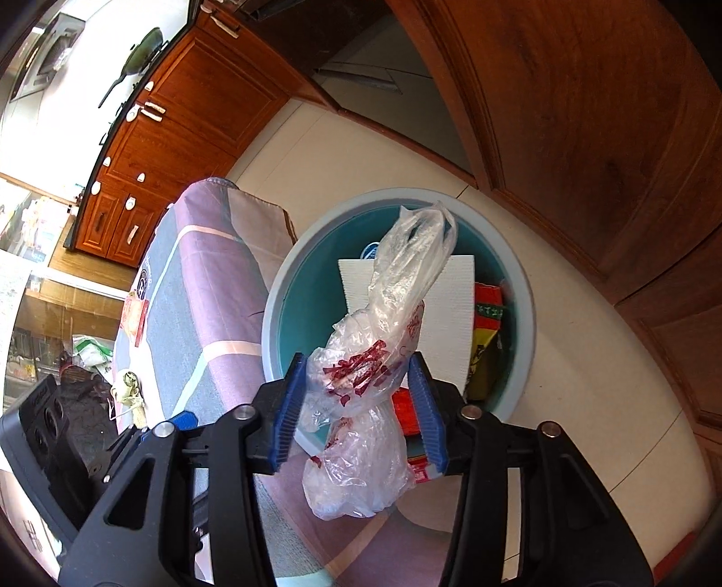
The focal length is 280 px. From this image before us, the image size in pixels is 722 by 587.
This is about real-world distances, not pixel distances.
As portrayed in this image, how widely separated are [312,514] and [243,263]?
1.040ft

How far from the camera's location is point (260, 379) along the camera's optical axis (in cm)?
23.7

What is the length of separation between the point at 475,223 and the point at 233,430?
7.15 inches

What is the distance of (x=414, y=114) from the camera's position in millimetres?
465

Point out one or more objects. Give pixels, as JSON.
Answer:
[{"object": "crumpled clear plastic bag", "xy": [384, 343]}]

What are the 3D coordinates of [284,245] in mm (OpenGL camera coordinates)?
(-144, 91, -534)

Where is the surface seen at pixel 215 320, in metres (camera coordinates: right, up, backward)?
(-0.140, -0.029, -0.249)

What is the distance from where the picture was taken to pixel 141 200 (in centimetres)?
101.8

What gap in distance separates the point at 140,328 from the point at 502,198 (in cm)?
69.7

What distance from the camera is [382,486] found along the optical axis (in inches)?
3.79

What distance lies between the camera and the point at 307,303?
0.292 meters

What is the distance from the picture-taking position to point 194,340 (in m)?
0.239

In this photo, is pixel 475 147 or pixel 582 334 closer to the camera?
pixel 475 147

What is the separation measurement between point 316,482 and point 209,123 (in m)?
1.410

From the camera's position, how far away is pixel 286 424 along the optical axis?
0.075 m

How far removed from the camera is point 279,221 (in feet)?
1.900

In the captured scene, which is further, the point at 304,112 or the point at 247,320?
the point at 304,112

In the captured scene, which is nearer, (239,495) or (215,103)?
(239,495)
